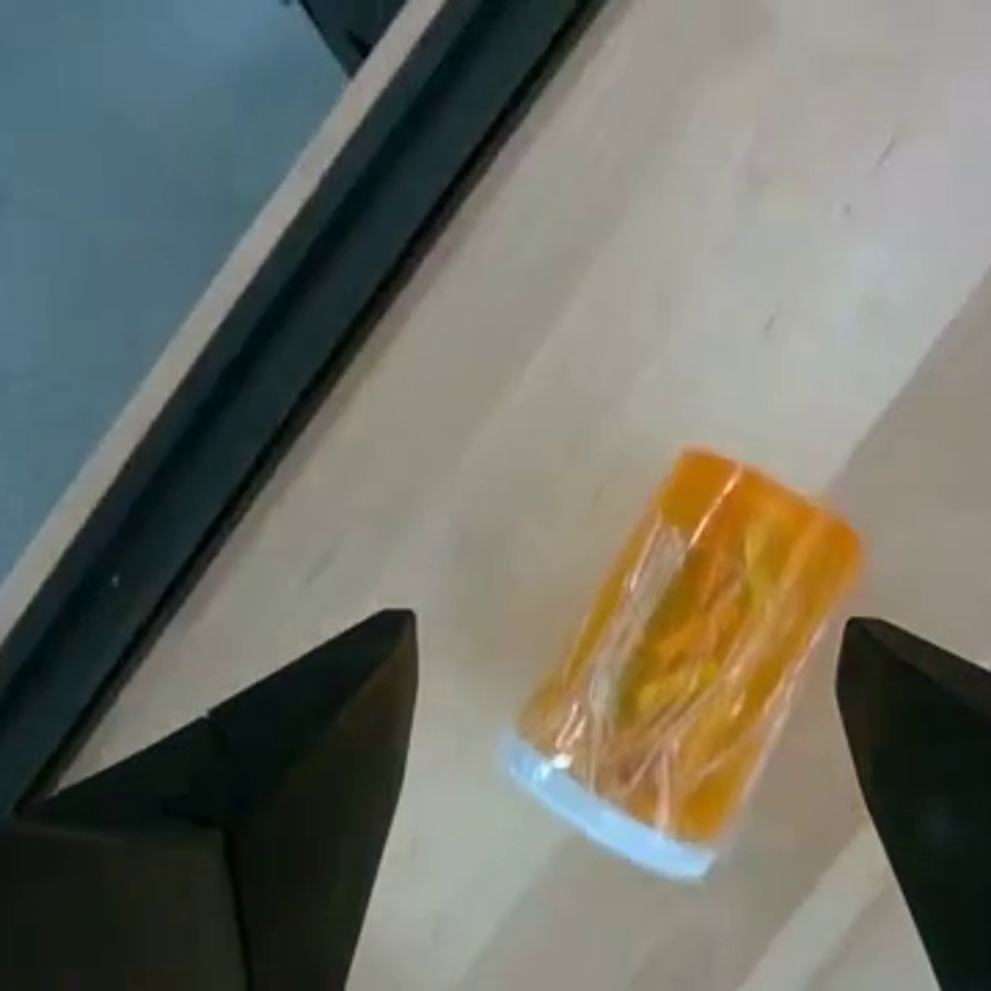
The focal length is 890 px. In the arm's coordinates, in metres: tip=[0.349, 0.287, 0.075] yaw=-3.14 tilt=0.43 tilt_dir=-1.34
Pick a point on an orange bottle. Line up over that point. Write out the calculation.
Orange bottle: at (656, 714)
Spot straight below the gripper: (636, 633)
Offset right in the picture ≈ 0.004 m
Offset up in the picture ≈ -0.014 m
Picture right, in the arm's axes = (cos(yaw), sin(yaw)) = (cos(-3.14), sin(-3.14)) = (-1.000, -0.002)
Picture up, in the arm's axes = (-sin(yaw), cos(yaw)) = (0.002, -1.000)
Move = offset right × picture right + offset up × picture up = 0.004 × (-1.000, -0.002) + (-0.014) × (0.002, -1.000) = (-0.004, 0.014) m
New position = tip + move = (0.349, 0.287) + (-0.004, 0.014) = (0.345, 0.301) m
Length of the move = √((-0.004)² + 0.014²) = 0.015 m
Lined up before the move (within 0.02 m)? 0.015 < 0.02, so yes
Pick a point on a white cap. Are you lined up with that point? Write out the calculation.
White cap: at (673, 857)
Spot straight below the gripper: (636, 633)
Offset right in the picture ≈ 0.006 m
Offset up in the picture ≈ -0.038 m
Picture right, in the arm's axes = (cos(yaw), sin(yaw)) = (cos(-3.14), sin(-3.14)) = (-1.000, -0.002)
Picture up, in the arm's axes = (-sin(yaw), cos(yaw)) = (0.002, -1.000)
Move = offset right × picture right + offset up × picture up = 0.006 × (-1.000, -0.002) + (-0.038) × (0.002, -1.000) = (-0.006, 0.038) m
New position = tip + move = (0.349, 0.287) + (-0.006, 0.038) = (0.343, 0.325) m
Length of the move = √((-0.006)² + 0.038²) = 0.038 m
Lined up (within 0.02 m)? 0.038 ≥ 0.02, so no
